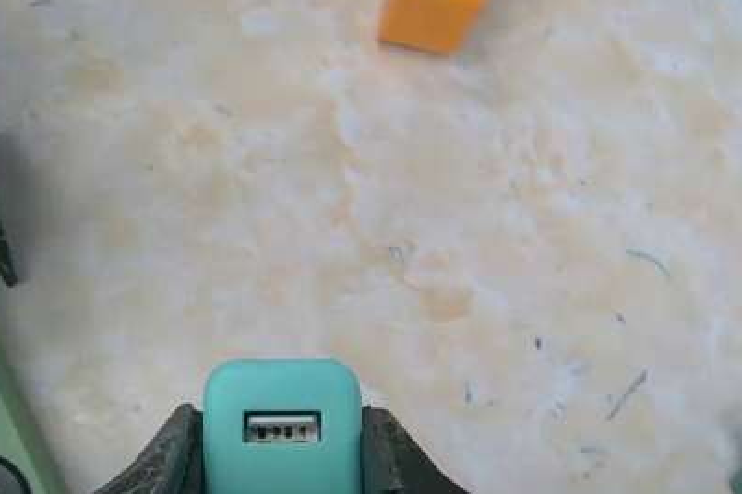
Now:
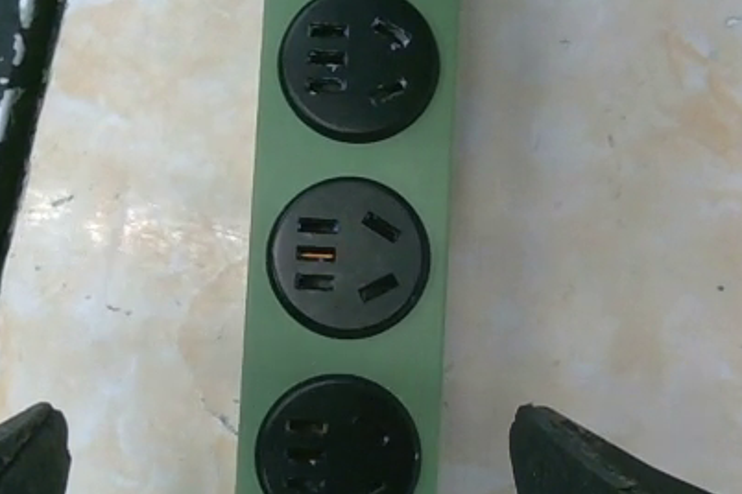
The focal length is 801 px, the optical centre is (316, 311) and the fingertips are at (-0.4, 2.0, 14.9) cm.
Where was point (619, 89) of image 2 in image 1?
[24, 83]
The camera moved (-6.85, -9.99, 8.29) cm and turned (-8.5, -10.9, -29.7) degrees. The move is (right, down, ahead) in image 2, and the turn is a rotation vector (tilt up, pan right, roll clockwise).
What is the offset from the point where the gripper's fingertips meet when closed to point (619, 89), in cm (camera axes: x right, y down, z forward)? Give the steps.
Match in image 1: (24, 83)
Lens distortion: small
Corrected for the turn = (24, 83) rotated by (8.5, 10.9, 29.7) degrees = (351, -119)
Disparity in x = 351 - 619 = -268 px
Pixels from centre = 351 - 316 = 35 px
Depth = (focal length * move right - pixels from centre * move ahead) / disparity = (801 * (-6.85) - 35 * 8.29) / (-268) = (-5486.85 - 290.15) / (-268) = -5777 / (-268) = 21.6 cm
Right of the camera = (x - centre x) * depth / focal length = (619 - 316) * 21.6 / 801 = 8.2 cm
Down from the camera = (y - centre y) * depth / focal length = (89 - 311) * 21.6 / 801 = -6.0 cm
From the fingertips = (right, down, depth) - fingertips = (8.2, -6.0, 21.6) - (-0.4, 2.0, 14.9) = (8.6, -8.0, 6.7) cm
If I closed now, would that point be between the fingertips? no
